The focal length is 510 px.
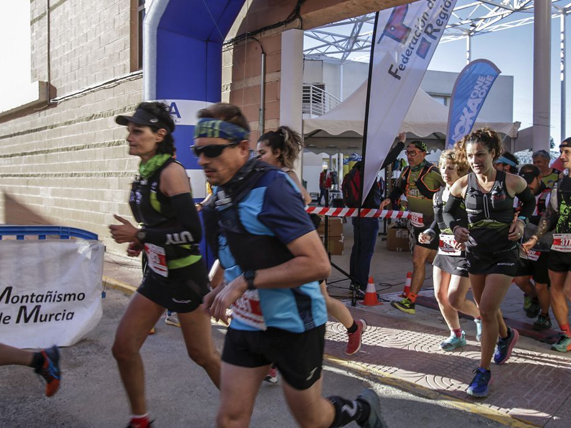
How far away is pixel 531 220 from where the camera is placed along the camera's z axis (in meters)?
6.47

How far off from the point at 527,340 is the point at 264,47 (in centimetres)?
526

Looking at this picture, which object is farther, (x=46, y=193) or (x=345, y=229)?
(x=345, y=229)

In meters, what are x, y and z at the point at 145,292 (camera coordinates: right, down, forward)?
(-0.85, 0.48, 3.14)

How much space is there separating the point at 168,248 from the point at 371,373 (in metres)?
2.11

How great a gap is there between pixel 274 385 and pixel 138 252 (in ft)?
5.12

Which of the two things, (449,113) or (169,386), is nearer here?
(169,386)

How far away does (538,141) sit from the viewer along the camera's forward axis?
32.3 feet

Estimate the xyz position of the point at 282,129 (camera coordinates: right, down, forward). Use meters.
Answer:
(-0.03, -0.73, 4.43)

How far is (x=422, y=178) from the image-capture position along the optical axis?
6.22 meters

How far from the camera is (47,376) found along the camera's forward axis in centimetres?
320

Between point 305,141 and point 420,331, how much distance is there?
24.0 feet

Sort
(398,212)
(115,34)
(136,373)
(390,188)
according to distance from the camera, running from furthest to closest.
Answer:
(390,188), (115,34), (398,212), (136,373)

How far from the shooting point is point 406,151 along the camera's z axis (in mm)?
6578

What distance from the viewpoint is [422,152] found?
6.25m

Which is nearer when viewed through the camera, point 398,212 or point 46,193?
point 398,212

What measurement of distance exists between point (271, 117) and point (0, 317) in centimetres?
434

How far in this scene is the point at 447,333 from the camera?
17.3ft

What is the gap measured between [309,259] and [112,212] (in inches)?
366

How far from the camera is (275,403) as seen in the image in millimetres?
3698

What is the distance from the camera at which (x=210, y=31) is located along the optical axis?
716 centimetres

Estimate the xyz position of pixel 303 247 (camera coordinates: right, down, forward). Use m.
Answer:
(0.07, 0.13, 1.99)

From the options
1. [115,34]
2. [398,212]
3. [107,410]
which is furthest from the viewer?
[115,34]
